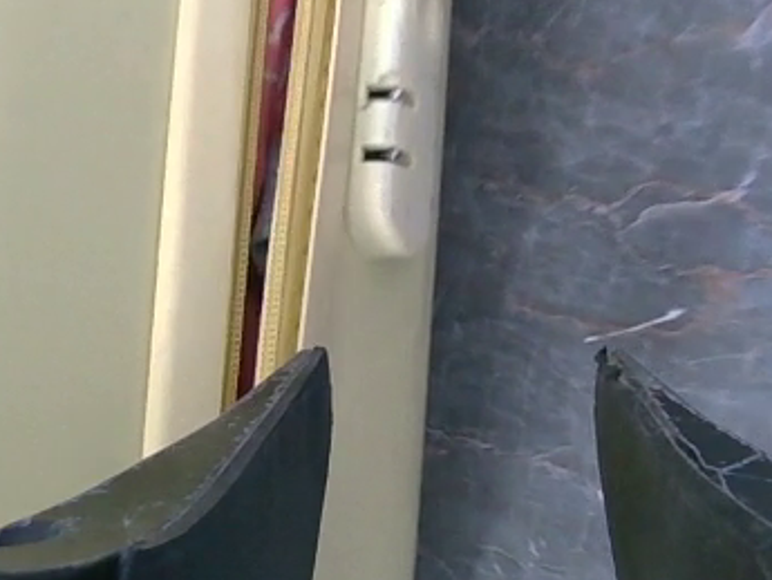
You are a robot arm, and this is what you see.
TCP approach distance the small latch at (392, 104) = 0.101 m.
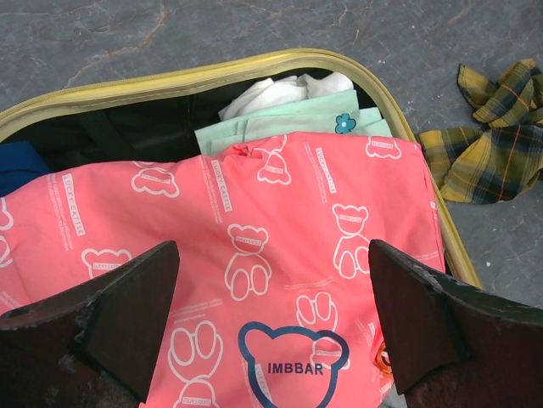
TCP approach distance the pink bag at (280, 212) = 0.091 m.
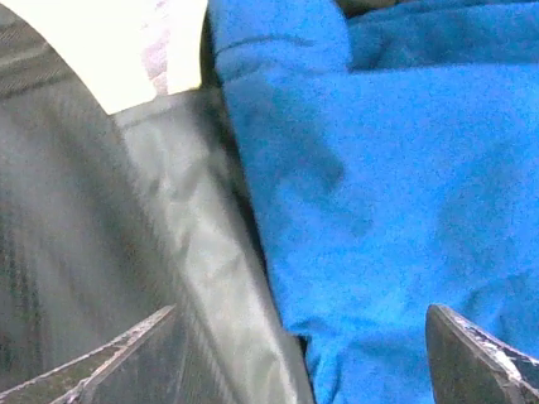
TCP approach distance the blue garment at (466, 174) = 0.101 m.
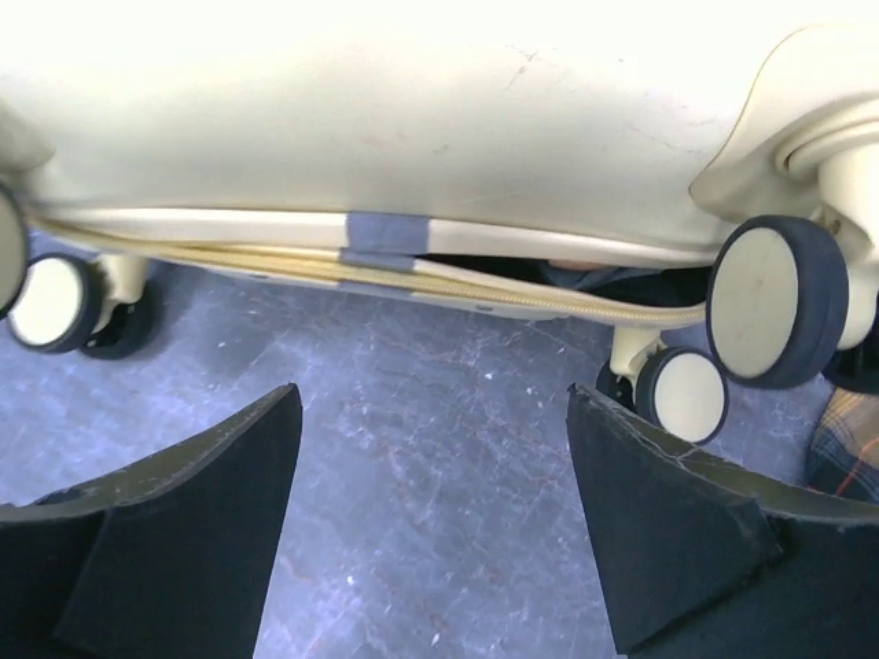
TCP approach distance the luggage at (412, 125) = 0.049 m.
